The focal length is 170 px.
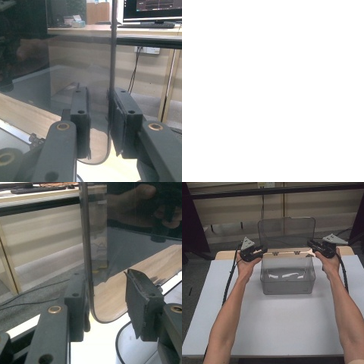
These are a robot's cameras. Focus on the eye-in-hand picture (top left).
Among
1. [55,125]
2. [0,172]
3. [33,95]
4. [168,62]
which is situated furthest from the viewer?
[168,62]

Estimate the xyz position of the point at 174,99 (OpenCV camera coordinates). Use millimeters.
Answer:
(626, 65, 1254)

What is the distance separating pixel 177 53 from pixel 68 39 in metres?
1.19

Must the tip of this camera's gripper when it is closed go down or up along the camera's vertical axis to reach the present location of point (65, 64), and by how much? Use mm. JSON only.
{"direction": "up", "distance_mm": 24}

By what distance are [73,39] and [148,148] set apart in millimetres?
69

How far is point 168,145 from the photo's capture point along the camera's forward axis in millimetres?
60

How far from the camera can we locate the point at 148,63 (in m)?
1.21

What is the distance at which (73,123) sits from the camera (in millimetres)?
72

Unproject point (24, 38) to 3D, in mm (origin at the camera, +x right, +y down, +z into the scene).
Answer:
(-55, -44, 134)

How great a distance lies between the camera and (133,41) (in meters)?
0.86

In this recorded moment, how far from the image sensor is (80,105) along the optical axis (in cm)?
8.4

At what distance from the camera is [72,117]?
0.249ft

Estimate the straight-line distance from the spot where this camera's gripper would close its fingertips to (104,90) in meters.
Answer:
0.02

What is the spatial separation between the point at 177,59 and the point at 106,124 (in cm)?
120.1

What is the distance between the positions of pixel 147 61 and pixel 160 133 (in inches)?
48.12

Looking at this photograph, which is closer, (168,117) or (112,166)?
(112,166)

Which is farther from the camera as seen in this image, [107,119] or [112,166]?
[112,166]

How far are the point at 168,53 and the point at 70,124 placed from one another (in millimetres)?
1215

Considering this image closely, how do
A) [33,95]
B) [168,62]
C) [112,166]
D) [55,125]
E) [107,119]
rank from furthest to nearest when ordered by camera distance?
[168,62], [112,166], [33,95], [107,119], [55,125]

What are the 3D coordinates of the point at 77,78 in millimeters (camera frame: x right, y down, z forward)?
(-9, -8, 107)

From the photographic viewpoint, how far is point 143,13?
4.657 feet

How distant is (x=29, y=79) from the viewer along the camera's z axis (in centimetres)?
16.1

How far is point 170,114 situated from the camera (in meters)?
1.41

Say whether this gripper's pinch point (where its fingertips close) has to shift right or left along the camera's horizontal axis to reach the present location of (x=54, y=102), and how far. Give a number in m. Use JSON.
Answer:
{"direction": "left", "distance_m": 0.037}

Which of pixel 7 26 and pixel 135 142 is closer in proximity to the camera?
pixel 135 142

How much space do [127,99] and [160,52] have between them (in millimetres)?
1179

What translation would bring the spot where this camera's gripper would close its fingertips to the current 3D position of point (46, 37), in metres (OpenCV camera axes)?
(-0.036, -0.044, 0.002)
